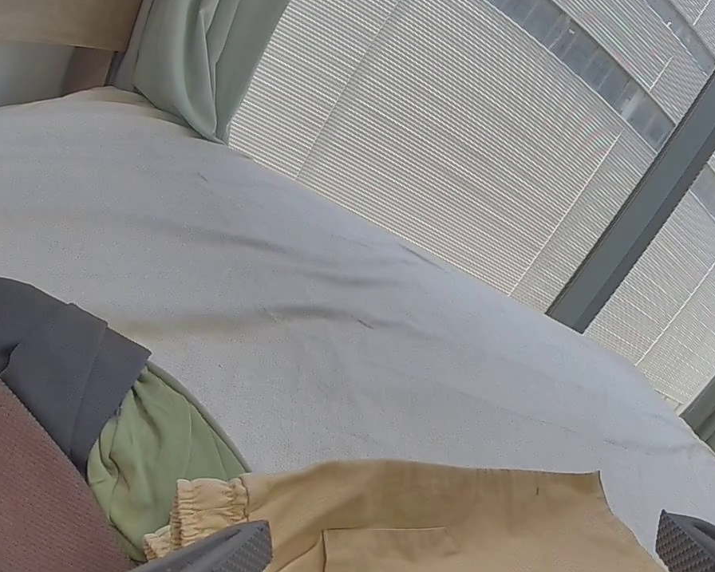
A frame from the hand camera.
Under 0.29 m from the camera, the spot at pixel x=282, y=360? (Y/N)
N.

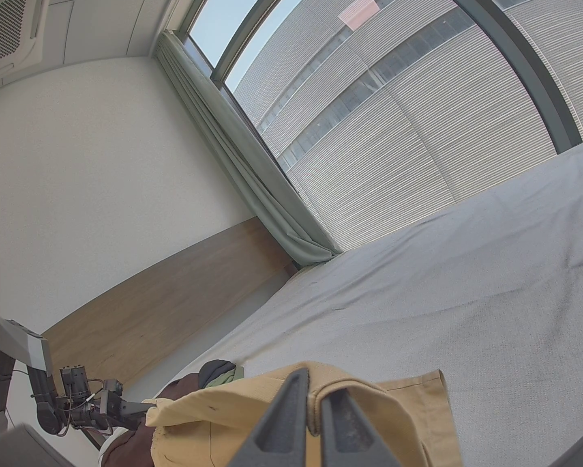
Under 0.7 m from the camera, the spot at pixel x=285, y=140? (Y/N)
N.

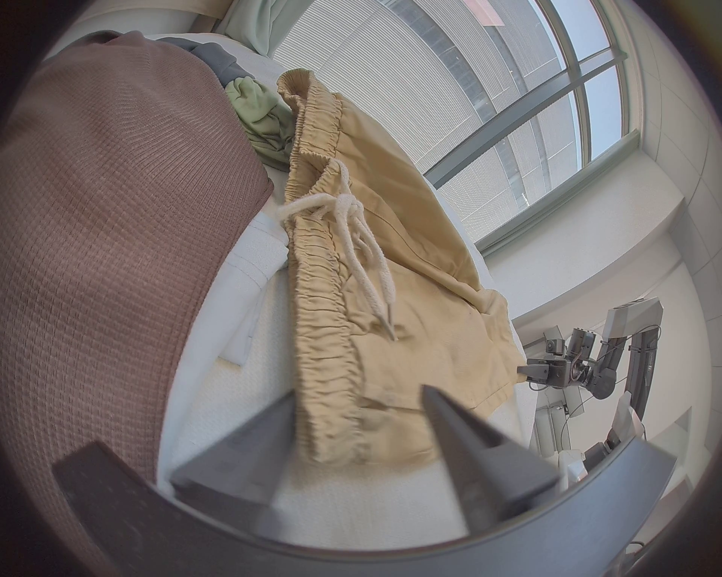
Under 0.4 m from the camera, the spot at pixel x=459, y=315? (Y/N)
Y.

